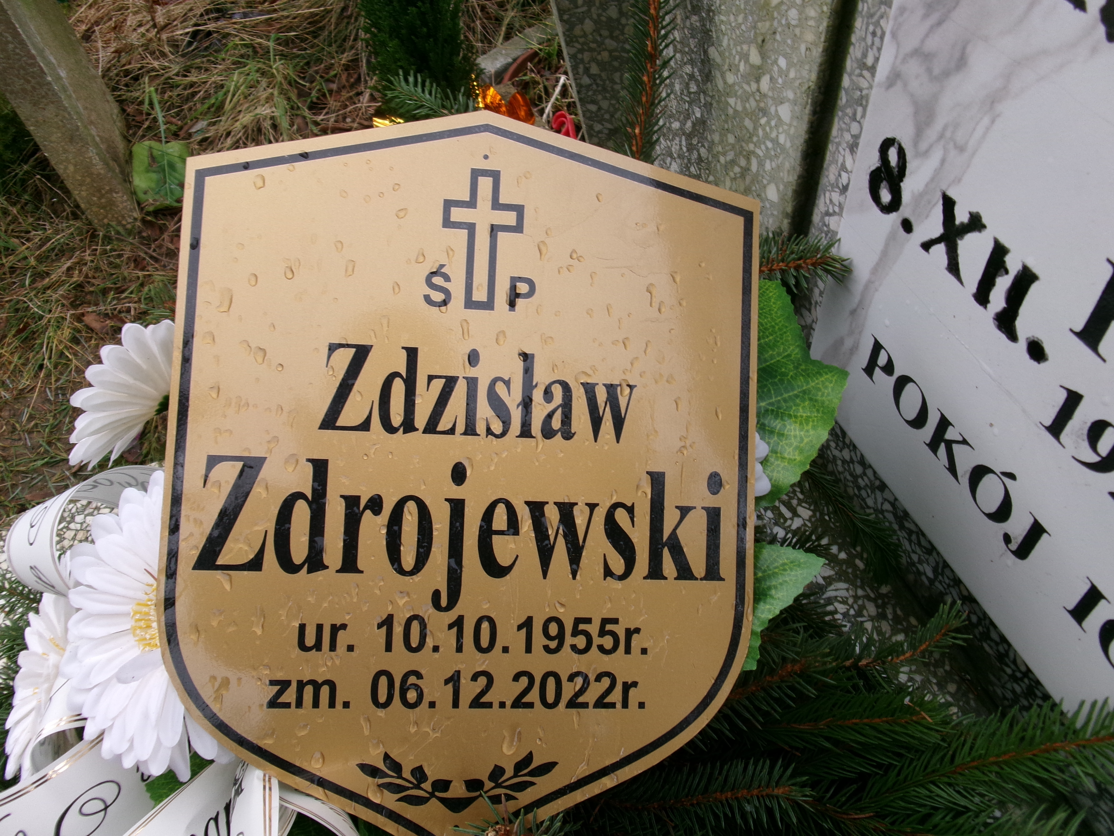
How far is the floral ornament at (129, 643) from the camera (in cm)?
32.5
